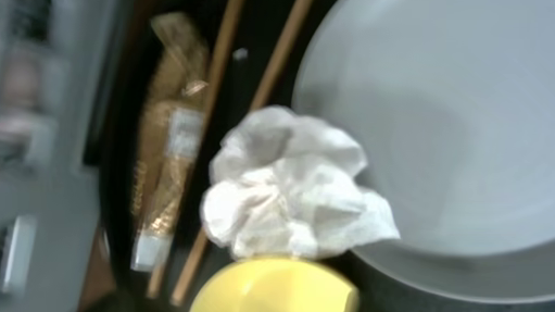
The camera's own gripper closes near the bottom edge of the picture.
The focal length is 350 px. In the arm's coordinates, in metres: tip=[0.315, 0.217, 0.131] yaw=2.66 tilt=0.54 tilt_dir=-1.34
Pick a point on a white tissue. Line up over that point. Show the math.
White tissue: at (287, 206)
Where the gripper would land: (299, 243)
Offset right in the image ~ -0.006 m
Offset up in the image ~ 0.018 m
Image right, in the arm's axes = (cos(yaw), sin(yaw)) = (cos(2.66), sin(2.66)) = (-0.886, 0.463)
Image up, in the arm's axes = (-sin(yaw), cos(yaw)) = (-0.463, -0.886)
Move = offset right * image right + offset up * image up = -0.006 * (-0.886, 0.463) + 0.018 * (-0.463, -0.886) = (-0.003, -0.019) m
Goal = tip + move = (0.315, 0.217) + (-0.003, -0.019) = (0.312, 0.198) m
Length of the move = sqrt((-0.003)**2 + (-0.019)**2) = 0.019 m
Lined up before moving (within 0.02 m)? 0.019 < 0.02, so yes
